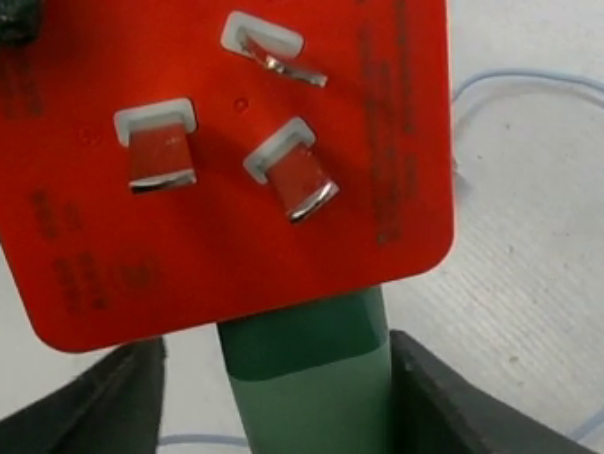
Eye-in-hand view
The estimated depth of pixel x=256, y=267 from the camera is 3.7 in.
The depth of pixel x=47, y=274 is 3.5 in.
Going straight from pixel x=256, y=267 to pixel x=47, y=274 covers 1.1 in.
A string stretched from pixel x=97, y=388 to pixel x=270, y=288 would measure 1.3 in.
